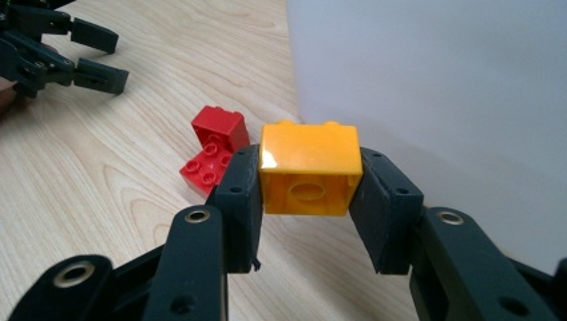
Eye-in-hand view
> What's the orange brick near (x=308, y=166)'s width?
3.0 cm
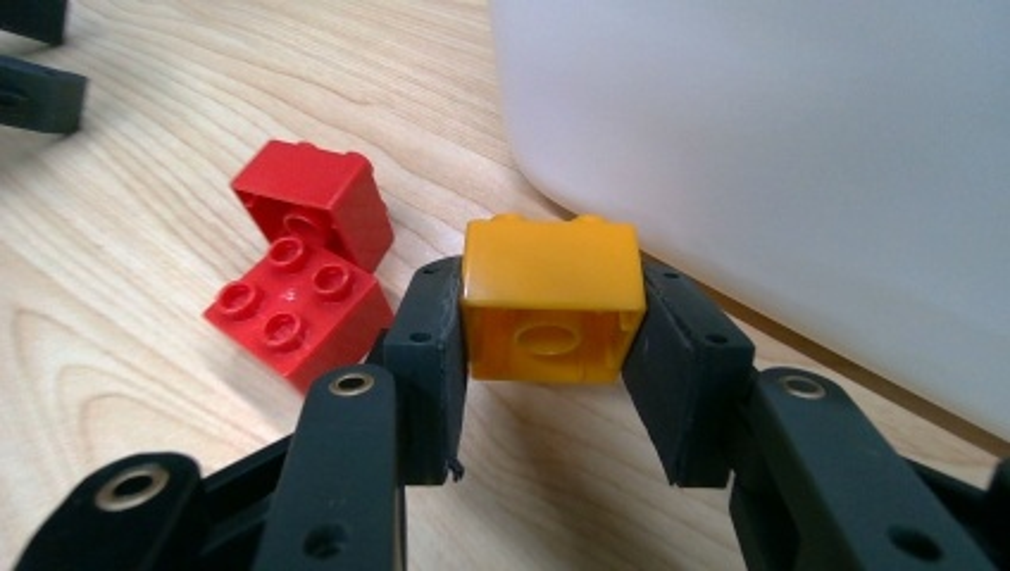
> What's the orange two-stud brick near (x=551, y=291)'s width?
2.9 cm
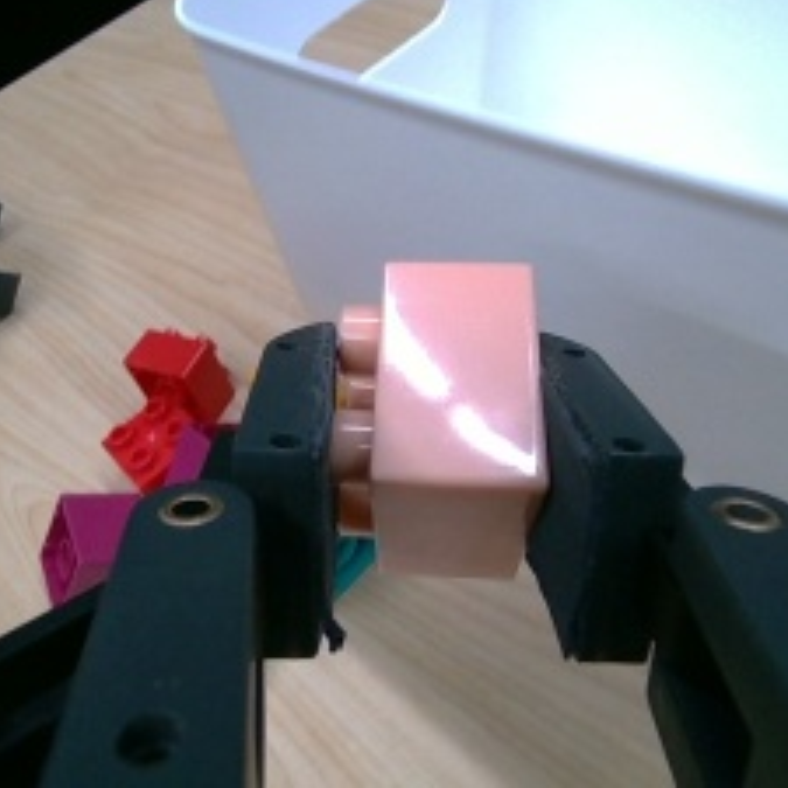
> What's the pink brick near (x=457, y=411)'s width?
2.0 cm
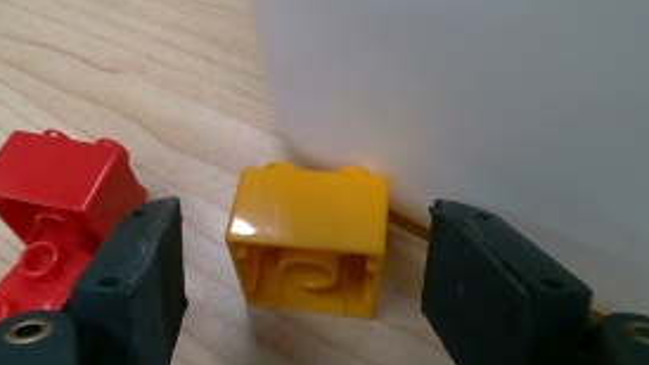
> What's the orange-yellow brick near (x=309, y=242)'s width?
2.7 cm
